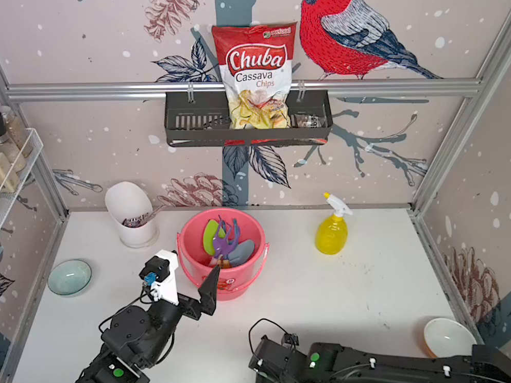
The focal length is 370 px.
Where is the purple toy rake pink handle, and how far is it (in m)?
(227, 235), 0.979 m
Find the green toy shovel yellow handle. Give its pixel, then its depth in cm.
(208, 235), 99.8 cm
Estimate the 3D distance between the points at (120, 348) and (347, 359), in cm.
34.1
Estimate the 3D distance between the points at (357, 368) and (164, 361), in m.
0.332
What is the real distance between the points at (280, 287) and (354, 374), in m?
0.502
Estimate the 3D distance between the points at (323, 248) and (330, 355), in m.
0.561
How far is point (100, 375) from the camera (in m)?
0.572
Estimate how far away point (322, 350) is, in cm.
60.6
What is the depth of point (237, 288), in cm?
93.1
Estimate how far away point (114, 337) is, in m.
0.537
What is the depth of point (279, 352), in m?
0.649
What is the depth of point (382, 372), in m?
0.540
